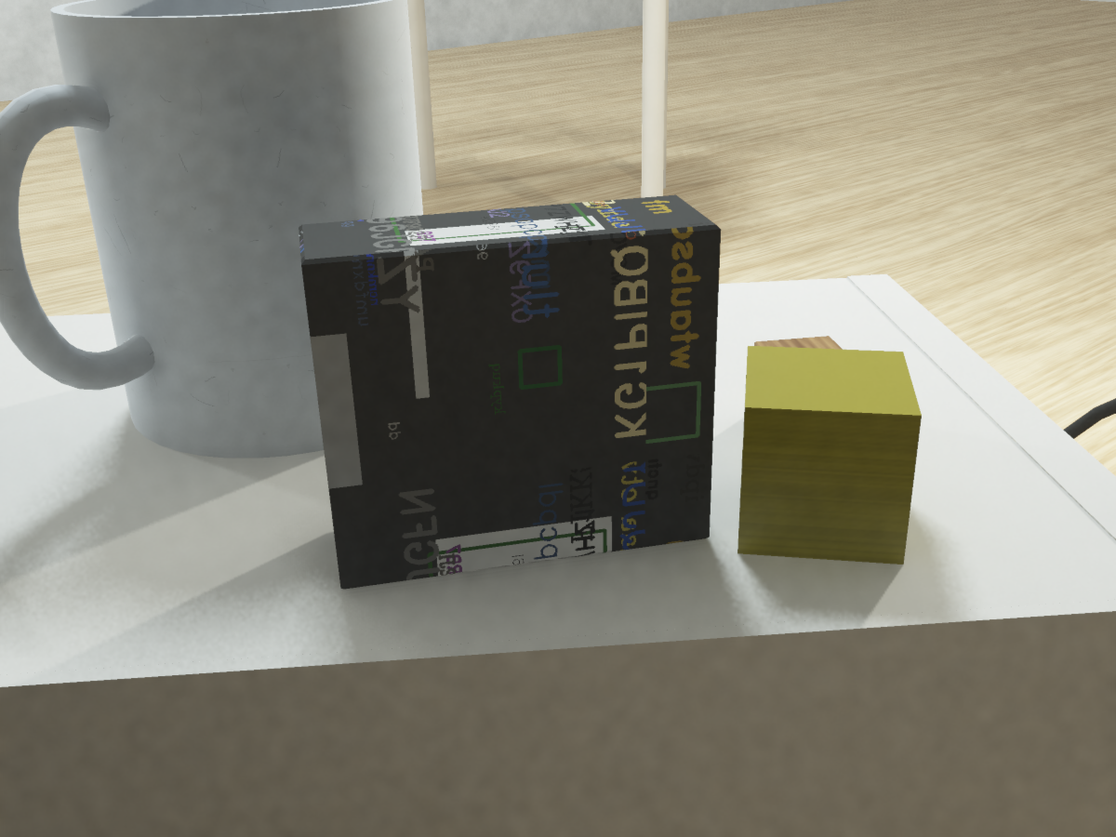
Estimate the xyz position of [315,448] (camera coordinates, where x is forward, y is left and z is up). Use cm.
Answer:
(31.4, 6.7, -0.8)

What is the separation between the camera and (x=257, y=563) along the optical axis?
262 millimetres

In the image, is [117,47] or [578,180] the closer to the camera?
[117,47]

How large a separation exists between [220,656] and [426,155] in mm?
1711

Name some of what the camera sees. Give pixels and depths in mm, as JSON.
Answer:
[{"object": "block", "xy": [828, 454], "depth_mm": 247}, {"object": "box", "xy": [513, 383], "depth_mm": 240}]

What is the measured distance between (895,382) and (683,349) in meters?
0.050

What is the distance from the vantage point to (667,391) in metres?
0.248

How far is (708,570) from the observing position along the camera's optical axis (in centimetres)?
25.5

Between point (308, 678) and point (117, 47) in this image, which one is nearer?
point (308, 678)

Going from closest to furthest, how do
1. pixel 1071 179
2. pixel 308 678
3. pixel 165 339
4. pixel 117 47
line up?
pixel 308 678
pixel 117 47
pixel 165 339
pixel 1071 179

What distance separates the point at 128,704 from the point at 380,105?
0.521ft

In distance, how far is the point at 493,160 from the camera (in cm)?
208.2

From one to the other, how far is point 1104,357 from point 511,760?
3.571ft

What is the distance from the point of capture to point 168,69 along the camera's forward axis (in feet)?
0.882

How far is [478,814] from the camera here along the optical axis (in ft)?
0.808

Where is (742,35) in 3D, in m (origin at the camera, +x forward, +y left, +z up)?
(3.724, -0.602, 1.249)

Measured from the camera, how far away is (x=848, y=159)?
79.56 inches

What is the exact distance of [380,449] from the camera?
9.41 inches
